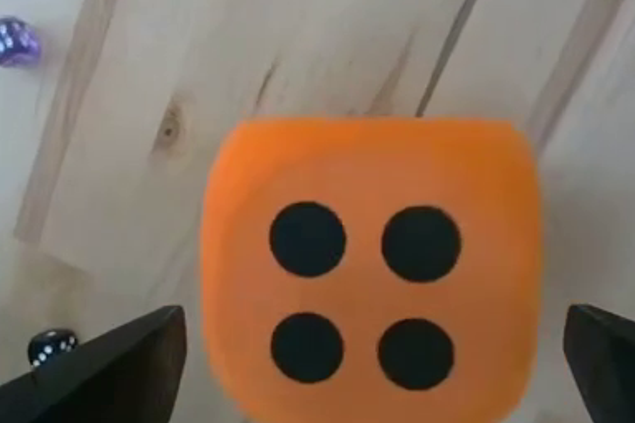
<question>Scanning the image right to left, which of the tiny purple die at pixel (7, 38) or the orange die at pixel (371, 228) would the arm reach last?</question>
<answer>The tiny purple die.</answer>
<question>If you swept your eyes down from the top edge of the picture, which of the tiny purple die at pixel (7, 38) or the orange die at pixel (371, 228) would you come to first?</question>
<answer>The tiny purple die.</answer>
<question>Would the tiny purple die at pixel (7, 38) be on the right or left hand side of a person looking over the camera's shoulder?</question>
<answer>Left.</answer>
<question>After applying np.flipud to the image, which would appear lower, the tiny purple die at pixel (7, 38) or the orange die at pixel (371, 228)?</question>
<answer>The tiny purple die.</answer>
